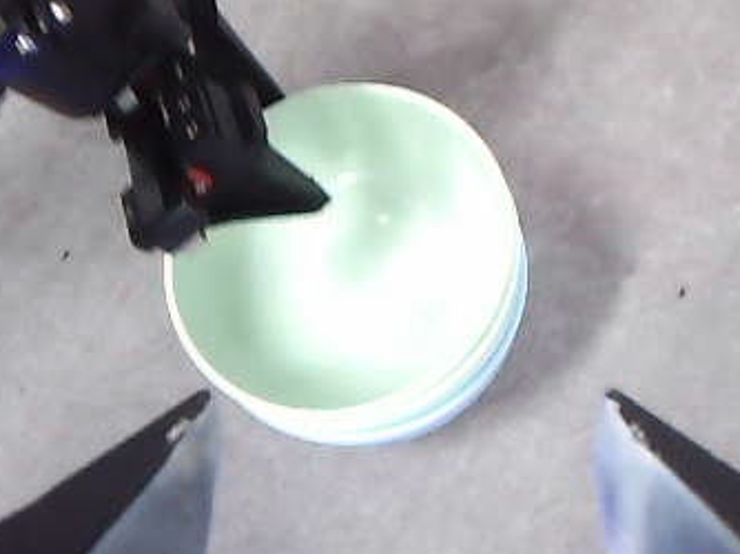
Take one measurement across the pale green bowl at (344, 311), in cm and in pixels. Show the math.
Real size ≈ 13.3 cm
Edges: (253, 409), (453, 117)
Size in the image = √((453 - 253)² + (409 - 117)²) = 354 px
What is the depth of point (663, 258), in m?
0.436
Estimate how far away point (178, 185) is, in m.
0.336
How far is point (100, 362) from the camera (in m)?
0.470
